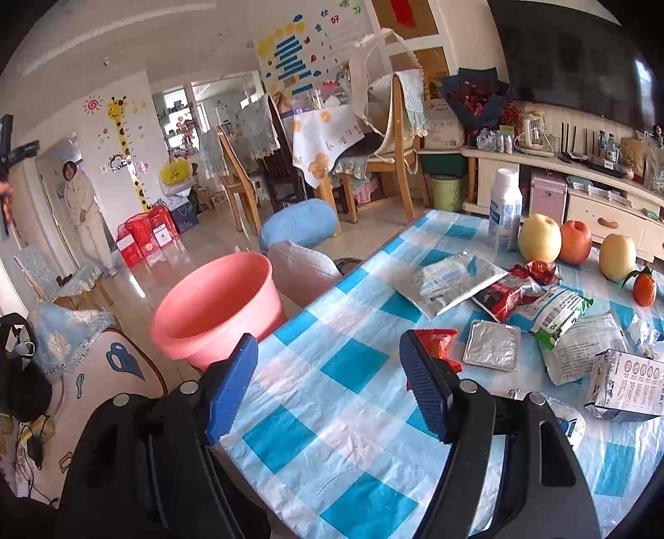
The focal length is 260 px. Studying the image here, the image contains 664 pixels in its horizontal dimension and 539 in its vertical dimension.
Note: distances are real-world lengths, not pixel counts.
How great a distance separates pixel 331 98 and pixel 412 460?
5.176ft

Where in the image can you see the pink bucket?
[220, 307]

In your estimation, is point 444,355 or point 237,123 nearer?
point 444,355

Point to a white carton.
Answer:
(627, 386)

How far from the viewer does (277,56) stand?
1.86 m

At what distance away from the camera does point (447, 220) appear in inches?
19.42

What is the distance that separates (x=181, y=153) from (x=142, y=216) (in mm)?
1021

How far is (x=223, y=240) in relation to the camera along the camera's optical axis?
6.780 feet

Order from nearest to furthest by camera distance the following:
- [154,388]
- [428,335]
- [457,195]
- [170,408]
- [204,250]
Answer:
[170,408]
[428,335]
[154,388]
[457,195]
[204,250]

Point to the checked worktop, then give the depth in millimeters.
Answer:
[291,423], 213 millimeters

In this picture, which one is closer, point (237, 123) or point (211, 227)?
point (237, 123)

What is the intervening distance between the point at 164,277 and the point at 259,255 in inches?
72.56

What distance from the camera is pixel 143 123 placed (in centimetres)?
216.7

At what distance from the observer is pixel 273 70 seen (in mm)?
2012

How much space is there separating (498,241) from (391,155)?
1109mm

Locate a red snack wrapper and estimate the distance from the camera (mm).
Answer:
[436, 344], 224 mm

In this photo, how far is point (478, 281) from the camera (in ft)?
0.93

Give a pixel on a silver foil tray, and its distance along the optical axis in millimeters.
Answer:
[492,344], 220 millimeters

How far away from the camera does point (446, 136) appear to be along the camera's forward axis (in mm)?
1267

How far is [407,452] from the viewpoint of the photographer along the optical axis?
0.544 feet

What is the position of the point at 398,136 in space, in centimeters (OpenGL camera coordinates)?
(36.9, 70.5, -117.0)

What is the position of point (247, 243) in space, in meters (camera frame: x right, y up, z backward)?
(-0.607, 0.205, -1.849)
